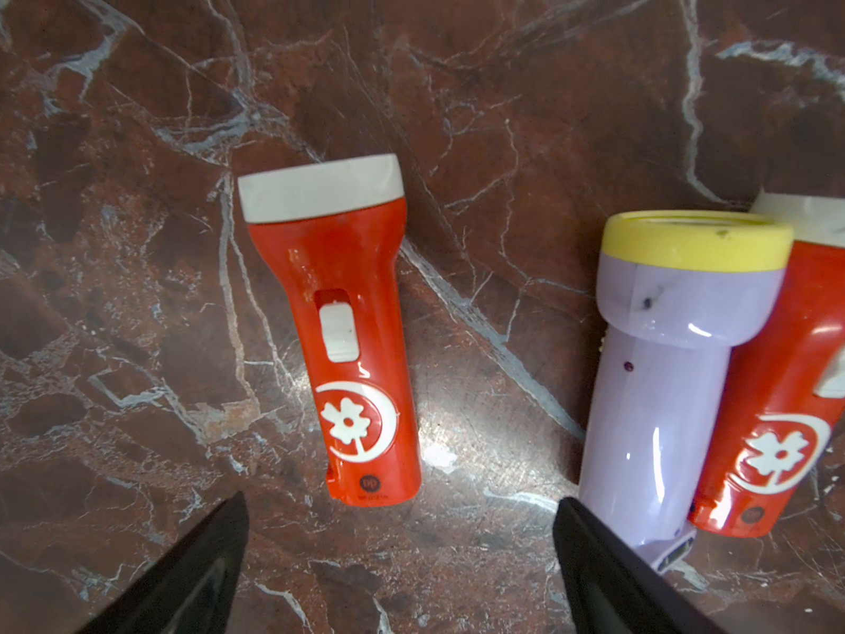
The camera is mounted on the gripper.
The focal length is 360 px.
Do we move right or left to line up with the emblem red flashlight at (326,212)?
left
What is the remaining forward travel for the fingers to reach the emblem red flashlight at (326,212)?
1in
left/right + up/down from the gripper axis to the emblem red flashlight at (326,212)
left: 1in, up: 3in
